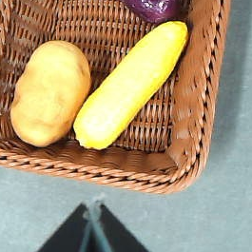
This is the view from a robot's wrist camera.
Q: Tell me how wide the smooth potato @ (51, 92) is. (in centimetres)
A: approx. 5.6 cm
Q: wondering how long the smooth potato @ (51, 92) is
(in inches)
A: approx. 3.6 in
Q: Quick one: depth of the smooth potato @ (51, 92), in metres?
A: approx. 0.348 m
